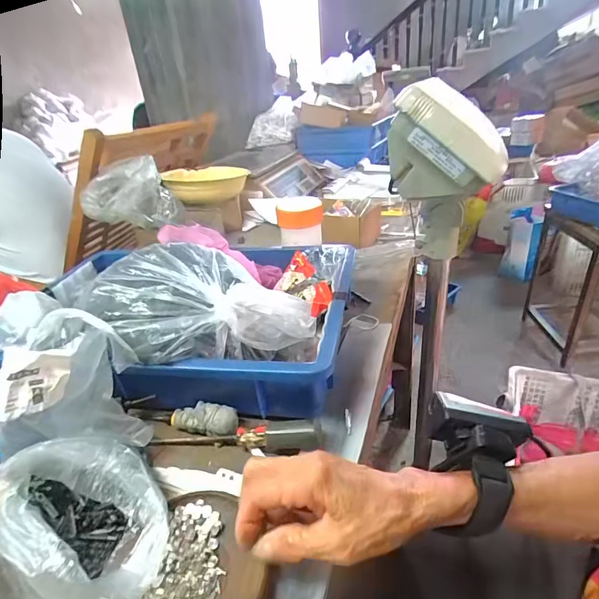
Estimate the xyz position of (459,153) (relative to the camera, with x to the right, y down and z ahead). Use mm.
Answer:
(192, -175, 480)

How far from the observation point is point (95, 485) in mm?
305

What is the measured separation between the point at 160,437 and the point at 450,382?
122.5cm

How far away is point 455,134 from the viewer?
0.468 meters

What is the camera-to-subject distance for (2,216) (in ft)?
4.087

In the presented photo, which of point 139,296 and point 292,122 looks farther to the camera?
point 292,122

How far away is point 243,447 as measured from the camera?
37.3 cm

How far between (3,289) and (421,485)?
0.939 metres

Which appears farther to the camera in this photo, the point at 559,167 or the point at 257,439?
the point at 559,167

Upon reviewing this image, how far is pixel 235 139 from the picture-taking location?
4.487 feet

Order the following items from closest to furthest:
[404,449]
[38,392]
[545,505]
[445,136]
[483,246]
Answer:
[545,505] → [38,392] → [445,136] → [404,449] → [483,246]

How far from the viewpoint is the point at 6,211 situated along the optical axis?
125.1 centimetres

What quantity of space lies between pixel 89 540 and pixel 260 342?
0.674 ft

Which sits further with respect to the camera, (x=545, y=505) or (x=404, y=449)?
(x=404, y=449)

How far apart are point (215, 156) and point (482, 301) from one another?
53.36 inches

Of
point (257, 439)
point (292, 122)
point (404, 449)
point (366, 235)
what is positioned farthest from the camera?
point (292, 122)

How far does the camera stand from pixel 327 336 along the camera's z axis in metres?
0.387

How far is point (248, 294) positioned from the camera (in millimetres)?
393

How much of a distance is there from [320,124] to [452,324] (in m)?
0.905

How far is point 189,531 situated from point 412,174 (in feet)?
1.554

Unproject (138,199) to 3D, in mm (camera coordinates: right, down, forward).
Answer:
(-298, -185, 739)

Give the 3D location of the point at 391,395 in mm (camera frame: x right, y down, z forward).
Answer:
(271, 284, 1181)

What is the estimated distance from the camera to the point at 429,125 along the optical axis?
1.542 ft
